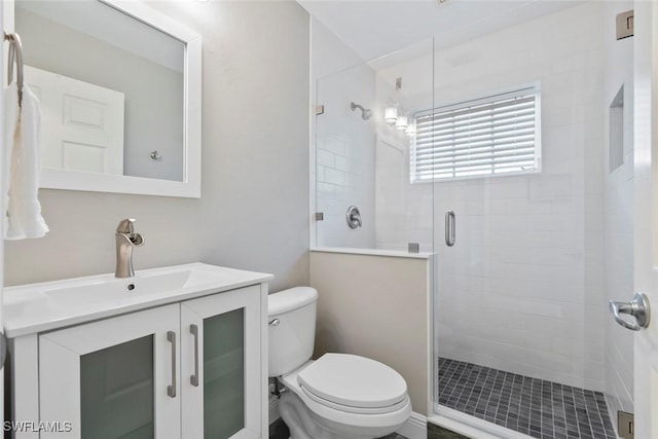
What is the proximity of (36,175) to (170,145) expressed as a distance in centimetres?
56

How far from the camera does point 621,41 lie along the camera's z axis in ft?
4.62

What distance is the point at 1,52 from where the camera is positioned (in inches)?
19.2

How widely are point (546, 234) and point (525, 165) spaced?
49cm

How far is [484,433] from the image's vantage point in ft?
5.03

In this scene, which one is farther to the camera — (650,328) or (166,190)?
(166,190)

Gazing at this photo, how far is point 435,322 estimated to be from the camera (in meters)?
1.70

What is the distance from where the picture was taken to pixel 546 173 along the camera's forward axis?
2.07 m

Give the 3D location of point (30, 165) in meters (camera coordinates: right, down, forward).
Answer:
(-0.78, -0.14, 0.81)

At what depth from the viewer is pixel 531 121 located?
214cm

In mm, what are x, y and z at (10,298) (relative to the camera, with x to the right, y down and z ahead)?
(-838, 208, 822)

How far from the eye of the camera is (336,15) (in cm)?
211

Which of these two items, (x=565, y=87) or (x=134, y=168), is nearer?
(x=134, y=168)

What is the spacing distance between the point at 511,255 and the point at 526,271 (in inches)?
5.5

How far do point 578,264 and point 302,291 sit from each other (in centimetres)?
173

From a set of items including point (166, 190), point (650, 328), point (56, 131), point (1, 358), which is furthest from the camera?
point (166, 190)

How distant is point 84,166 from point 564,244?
2.56m

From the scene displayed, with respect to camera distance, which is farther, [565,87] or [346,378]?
[565,87]

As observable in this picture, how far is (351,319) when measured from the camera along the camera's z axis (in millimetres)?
1888

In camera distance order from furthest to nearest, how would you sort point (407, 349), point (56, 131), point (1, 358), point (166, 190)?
point (407, 349) > point (166, 190) > point (56, 131) > point (1, 358)

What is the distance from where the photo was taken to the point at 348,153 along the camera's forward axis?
7.24ft

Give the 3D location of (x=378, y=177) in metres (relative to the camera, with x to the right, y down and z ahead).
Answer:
(0.34, -0.29, 2.14)

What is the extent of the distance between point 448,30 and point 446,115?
64 centimetres
